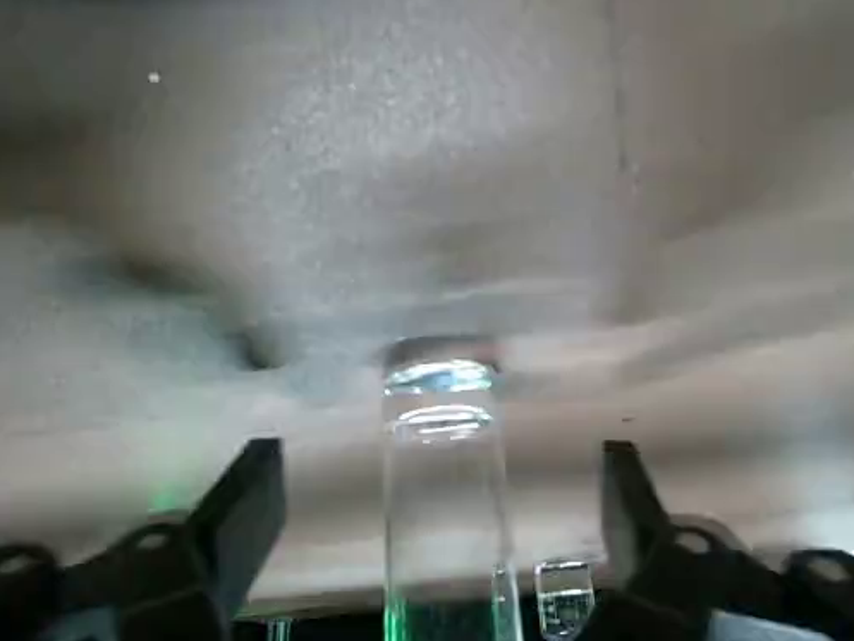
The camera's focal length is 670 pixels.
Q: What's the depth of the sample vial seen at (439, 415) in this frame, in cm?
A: 15 cm
